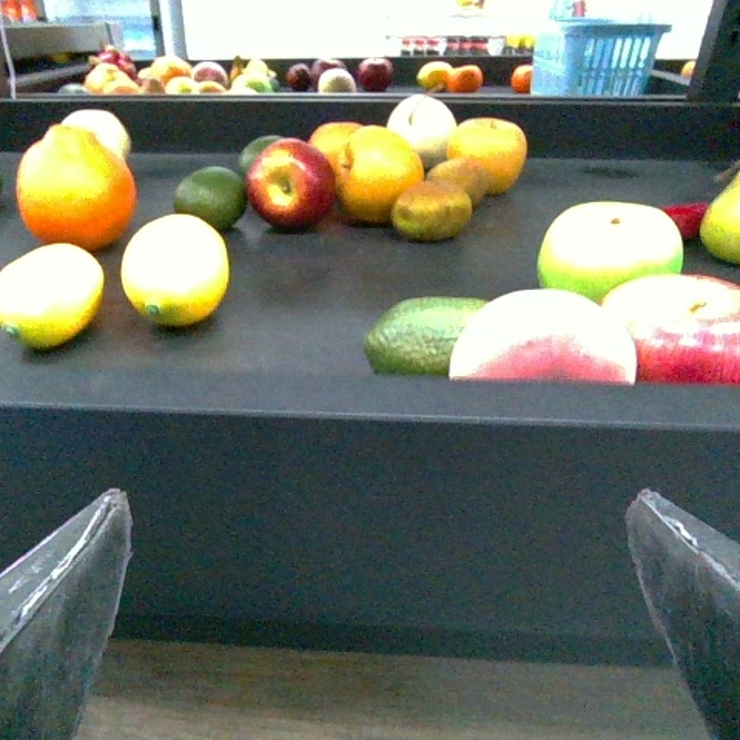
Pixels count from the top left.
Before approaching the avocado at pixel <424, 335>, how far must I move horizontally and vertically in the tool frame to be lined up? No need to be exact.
You'd move 0.04 m to the right and 0.06 m down.
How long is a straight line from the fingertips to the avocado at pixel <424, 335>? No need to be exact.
That's about 0.21 m.
